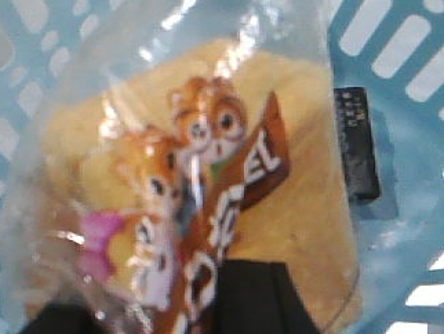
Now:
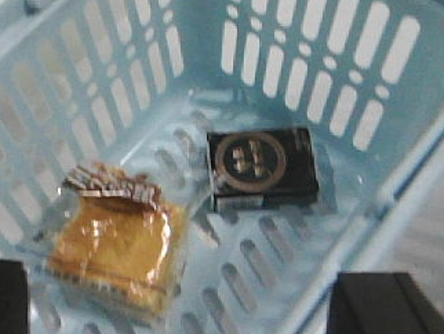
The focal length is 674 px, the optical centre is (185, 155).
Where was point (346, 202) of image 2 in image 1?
[417, 199]
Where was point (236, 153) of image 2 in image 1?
hidden
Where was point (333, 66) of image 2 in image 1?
[438, 10]
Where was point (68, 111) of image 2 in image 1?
[10, 78]
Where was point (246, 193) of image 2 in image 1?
hidden
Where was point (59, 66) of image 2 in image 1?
out of view
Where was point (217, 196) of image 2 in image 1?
hidden
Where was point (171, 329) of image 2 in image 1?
out of view
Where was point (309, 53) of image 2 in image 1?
out of view
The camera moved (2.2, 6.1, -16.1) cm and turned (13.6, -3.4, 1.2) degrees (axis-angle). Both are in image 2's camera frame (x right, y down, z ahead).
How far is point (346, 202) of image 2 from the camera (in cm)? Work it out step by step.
In image 1: (417, 199)
Lens distortion: small
With the camera's turn undone = (417, 199) rotated by (-13.6, 3.4, -1.2) degrees = (477, 363)
Shift in y = 363 - 202 = 161 px
Pixels from centre = 363 - 155 = 208 px
Depth = (focal length * move down - pixels from centre * move ahead) / shift = (674 * 6.1 - 208 * (-16.1)) / 161 = (4111.4 - (-3348.8)) / 161 = 7460.2 / 161 = 46.3 cm
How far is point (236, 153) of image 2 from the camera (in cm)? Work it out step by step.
In image 1: hidden, so can't triangulate
Estimated depth ≈ 46.3 cm
